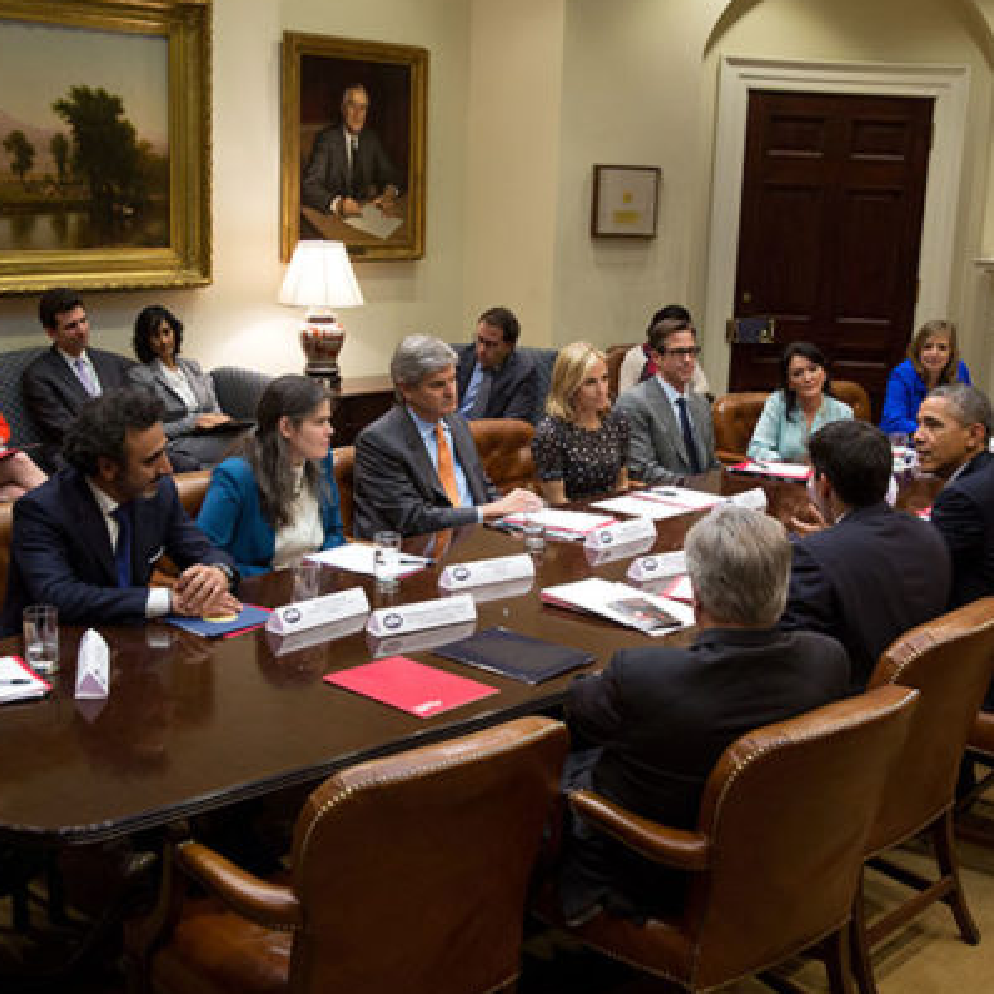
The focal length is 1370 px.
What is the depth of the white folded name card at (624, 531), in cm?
401.2
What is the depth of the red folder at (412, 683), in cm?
286.9
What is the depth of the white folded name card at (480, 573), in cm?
363.3
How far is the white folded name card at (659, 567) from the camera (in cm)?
372.5
